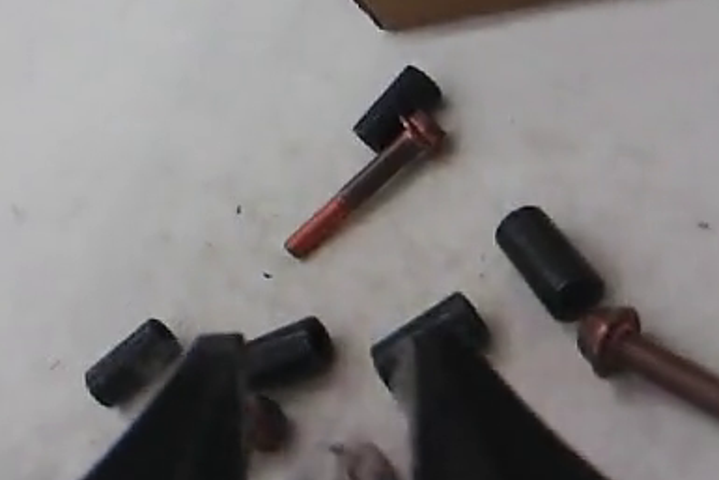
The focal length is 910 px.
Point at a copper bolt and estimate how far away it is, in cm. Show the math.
Pixel: (422, 135)
Edges: (285, 245), (435, 121)
Apparent size = √((435 - 285)² + (245 - 121)²) = 195 px
True size ≈ 7.0 cm
Depth = focal length · true size / apparent size = 910 · 7.0 / 195 = 32.7 cm
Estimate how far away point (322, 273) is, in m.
0.324
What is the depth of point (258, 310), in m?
0.328
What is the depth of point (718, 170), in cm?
27.3
